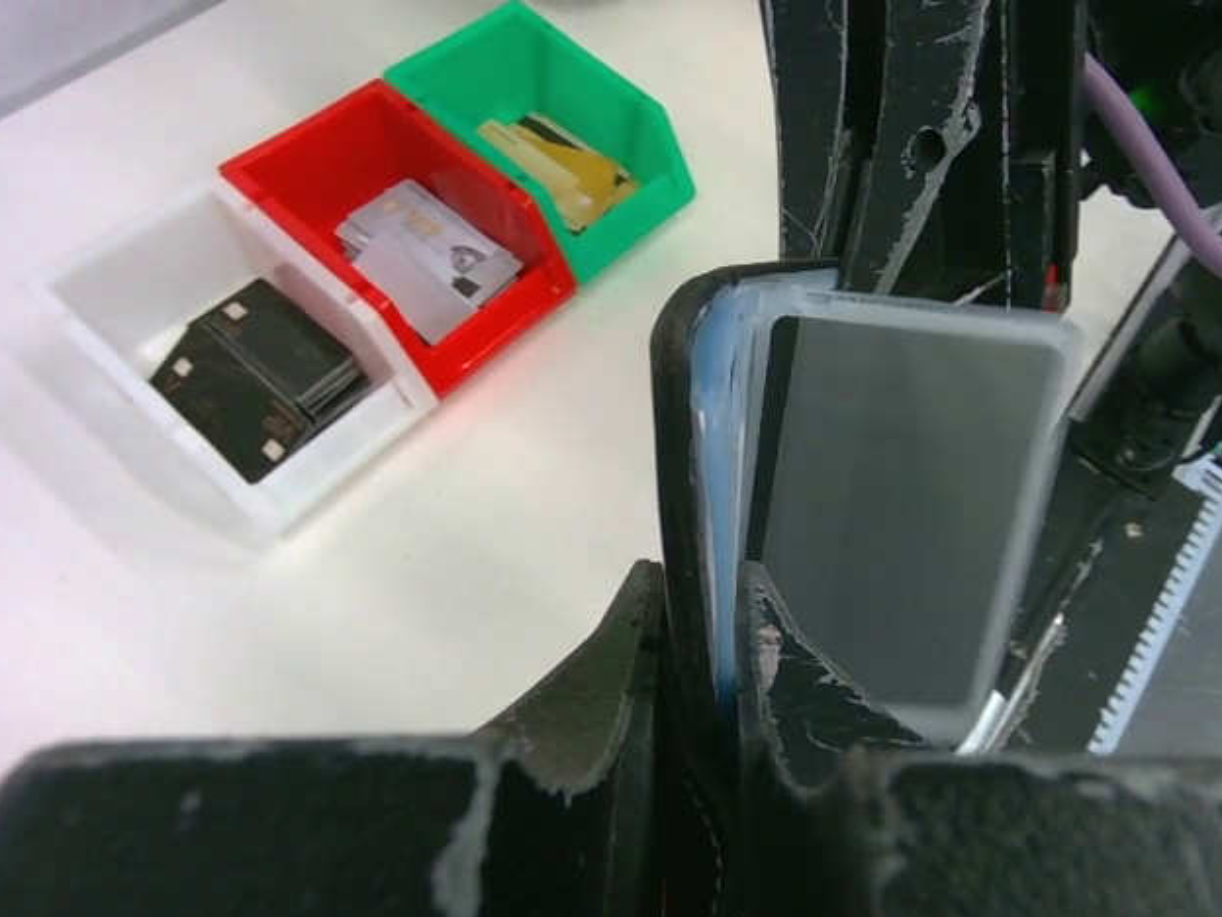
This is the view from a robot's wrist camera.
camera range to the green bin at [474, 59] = 0.571 metres
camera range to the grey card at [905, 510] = 0.141 metres
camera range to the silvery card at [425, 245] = 0.546 metres
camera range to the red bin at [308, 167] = 0.515 metres
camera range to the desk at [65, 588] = 0.450 metres
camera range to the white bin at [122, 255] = 0.465 metres
